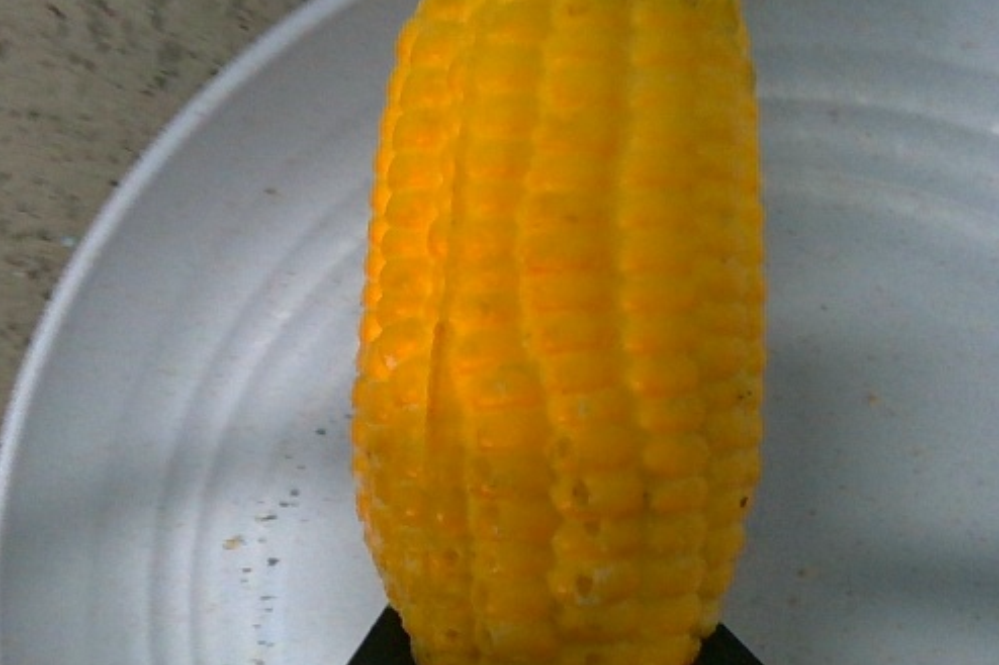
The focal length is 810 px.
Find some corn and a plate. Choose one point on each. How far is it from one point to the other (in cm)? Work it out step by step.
Corn: pixel (559, 387), depth ~ 7.1 cm
Plate: pixel (187, 595), depth ~ 13.6 cm
Gap across the image ~ 6.3 cm
Depth gap = 13.6 - 7.1 = 6.5 cm
Straight-line distance = sqrt(gap across the image**2 + depth gap**2) = sqrt(6.3**2 + 6.5**2) = 9.1 cm
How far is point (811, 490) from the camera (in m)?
0.113
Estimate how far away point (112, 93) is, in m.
0.133
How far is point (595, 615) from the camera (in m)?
0.073
